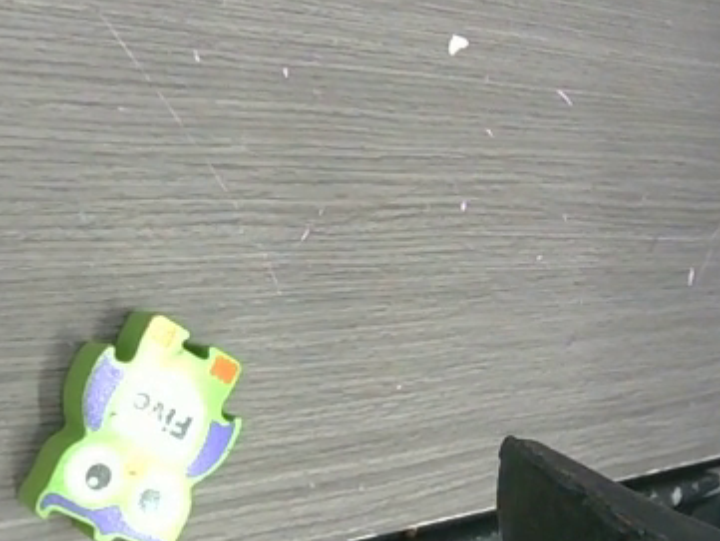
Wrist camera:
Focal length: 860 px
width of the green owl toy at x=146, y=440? 5.2 cm
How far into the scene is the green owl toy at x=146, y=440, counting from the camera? 26.2 cm
